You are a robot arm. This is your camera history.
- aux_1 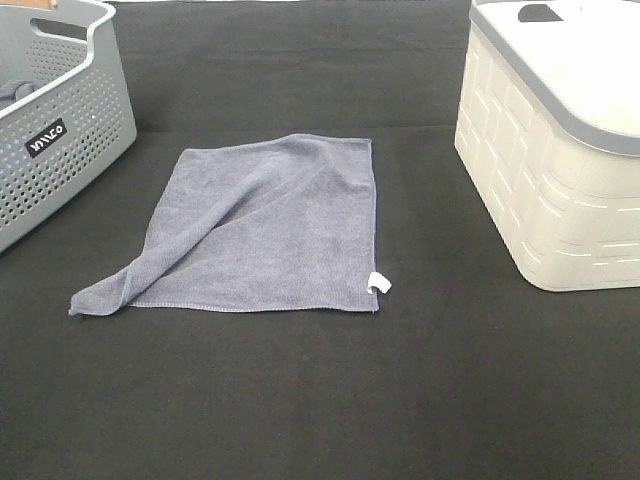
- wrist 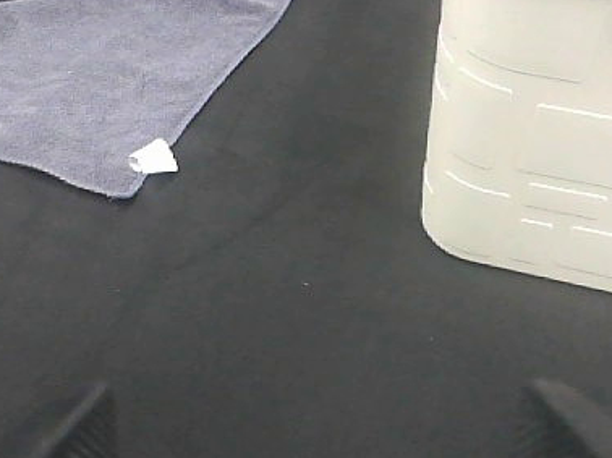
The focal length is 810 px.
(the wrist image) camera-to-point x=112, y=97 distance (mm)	543
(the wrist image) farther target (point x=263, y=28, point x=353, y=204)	point x=263, y=28
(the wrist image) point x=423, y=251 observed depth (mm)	463
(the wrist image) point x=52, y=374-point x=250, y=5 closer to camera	point x=52, y=374
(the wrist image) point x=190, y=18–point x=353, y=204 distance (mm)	216
